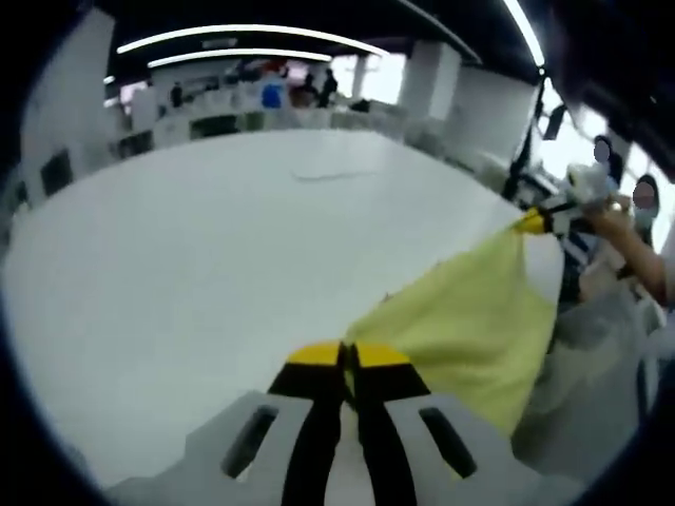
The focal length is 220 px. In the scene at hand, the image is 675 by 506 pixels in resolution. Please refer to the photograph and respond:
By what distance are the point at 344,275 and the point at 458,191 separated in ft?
1.803

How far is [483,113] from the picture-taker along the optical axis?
10.497 ft

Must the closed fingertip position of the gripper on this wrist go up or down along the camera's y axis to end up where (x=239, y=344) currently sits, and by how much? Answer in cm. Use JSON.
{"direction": "down", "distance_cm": 4.3}

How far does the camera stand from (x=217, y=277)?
24.3cm

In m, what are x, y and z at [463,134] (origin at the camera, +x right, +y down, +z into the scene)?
(2.398, -2.305, 3.674)

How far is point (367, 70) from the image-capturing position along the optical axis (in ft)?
14.611

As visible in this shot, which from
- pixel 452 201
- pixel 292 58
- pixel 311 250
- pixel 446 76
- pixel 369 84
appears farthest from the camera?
pixel 369 84

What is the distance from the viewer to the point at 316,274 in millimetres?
280

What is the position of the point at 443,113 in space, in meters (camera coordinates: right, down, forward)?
(1.928, -2.645, 3.526)

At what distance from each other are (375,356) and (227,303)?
195 mm

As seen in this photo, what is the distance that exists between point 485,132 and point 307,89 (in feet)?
12.054

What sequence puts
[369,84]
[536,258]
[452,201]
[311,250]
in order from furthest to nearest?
[369,84] > [452,201] > [536,258] > [311,250]

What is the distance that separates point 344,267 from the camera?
29.7cm

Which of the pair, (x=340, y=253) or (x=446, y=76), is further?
(x=446, y=76)

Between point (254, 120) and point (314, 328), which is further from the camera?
point (254, 120)

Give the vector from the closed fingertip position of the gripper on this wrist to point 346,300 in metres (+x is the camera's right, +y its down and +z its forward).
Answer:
(0.004, 0.011, 0.130)

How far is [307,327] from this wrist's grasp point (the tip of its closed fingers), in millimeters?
106

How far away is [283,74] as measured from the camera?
400.8cm

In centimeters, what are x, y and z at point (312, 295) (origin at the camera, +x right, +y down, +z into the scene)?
(-3.7, 5.5, 25.3)

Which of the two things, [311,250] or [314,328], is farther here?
[311,250]

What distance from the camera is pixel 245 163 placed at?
21.12 inches

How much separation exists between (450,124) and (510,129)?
131.3 centimetres

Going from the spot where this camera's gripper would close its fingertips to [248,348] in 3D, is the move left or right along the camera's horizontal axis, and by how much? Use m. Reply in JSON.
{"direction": "left", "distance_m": 0.091}

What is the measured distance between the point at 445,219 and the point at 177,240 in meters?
0.517

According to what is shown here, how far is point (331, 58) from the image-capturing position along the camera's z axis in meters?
4.167

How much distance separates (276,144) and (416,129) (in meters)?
3.278

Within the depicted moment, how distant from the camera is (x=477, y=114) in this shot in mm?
3301
